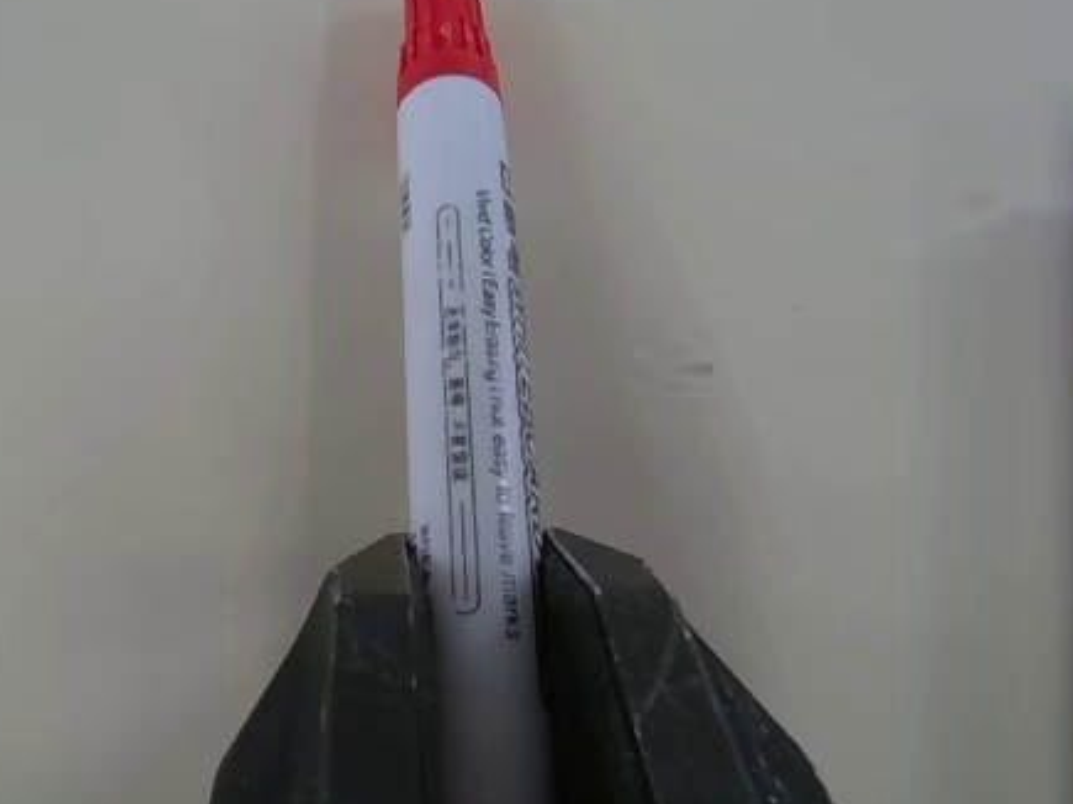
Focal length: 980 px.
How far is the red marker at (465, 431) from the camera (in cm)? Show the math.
Actual size ≈ 1.2 cm
Endpoints: (408, 435), (531, 427)
Apparent size = √((531 - 408)² + (435 - 427)²) = 123 px
Depth = focal length · actual size / apparent size = 980 · 1.2 / 123 = 9.6 cm
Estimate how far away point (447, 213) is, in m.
0.105
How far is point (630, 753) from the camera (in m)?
0.065
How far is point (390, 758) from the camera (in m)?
0.065
